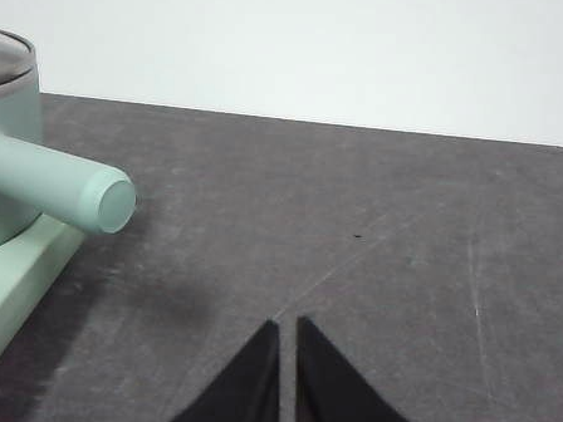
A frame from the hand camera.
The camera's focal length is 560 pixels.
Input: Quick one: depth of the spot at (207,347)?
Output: 0.334 metres
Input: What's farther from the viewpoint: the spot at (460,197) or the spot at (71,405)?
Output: The spot at (460,197)
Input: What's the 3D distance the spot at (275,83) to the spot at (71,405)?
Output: 0.494 metres
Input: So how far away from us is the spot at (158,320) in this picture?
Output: 0.351 metres
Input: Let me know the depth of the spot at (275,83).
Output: 0.699 metres
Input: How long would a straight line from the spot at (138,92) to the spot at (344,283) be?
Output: 0.434 metres
